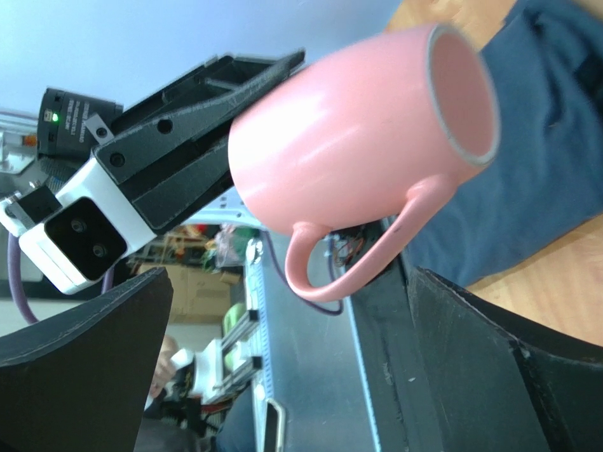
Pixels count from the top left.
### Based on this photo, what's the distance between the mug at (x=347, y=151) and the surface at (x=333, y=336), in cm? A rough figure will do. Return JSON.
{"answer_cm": 53}

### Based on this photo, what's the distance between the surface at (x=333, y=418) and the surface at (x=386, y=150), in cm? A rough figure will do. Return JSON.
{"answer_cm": 57}

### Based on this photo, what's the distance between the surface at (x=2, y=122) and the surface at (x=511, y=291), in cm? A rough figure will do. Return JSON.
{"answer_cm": 86}

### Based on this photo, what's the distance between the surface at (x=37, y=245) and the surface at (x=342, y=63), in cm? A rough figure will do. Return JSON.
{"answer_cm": 18}

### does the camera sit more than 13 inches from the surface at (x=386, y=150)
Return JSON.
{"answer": false}

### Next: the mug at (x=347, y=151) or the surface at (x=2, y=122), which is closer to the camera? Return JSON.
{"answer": "mug at (x=347, y=151)"}

